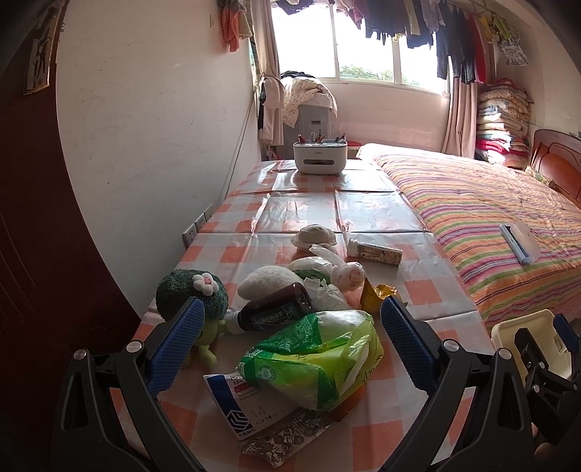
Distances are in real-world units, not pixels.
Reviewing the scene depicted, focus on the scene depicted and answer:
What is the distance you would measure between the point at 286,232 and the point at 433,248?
1.082 feet

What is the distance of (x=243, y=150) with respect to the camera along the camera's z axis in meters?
1.300

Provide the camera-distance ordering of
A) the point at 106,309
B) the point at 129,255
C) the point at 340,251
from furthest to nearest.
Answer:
the point at 129,255, the point at 340,251, the point at 106,309

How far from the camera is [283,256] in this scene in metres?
0.430

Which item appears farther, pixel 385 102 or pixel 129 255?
pixel 385 102

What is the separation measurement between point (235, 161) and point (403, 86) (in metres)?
2.377

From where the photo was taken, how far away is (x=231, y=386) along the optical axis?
18.3 centimetres

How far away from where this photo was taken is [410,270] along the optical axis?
365 mm

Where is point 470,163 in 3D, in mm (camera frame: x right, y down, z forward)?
(1236, -522, 1114)

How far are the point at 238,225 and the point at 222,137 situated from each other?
709 mm

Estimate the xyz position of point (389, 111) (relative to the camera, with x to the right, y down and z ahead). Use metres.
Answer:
(1.200, -1.569, 2.235)

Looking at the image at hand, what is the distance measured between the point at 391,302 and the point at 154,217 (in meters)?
0.684

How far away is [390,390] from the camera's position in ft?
0.647

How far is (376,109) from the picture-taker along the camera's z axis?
7.397ft

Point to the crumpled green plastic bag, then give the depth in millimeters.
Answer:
(320, 359), 169 millimeters

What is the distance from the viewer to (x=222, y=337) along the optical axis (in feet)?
0.912

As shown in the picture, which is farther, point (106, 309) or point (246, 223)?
point (246, 223)

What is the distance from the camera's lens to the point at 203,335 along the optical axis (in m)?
0.244
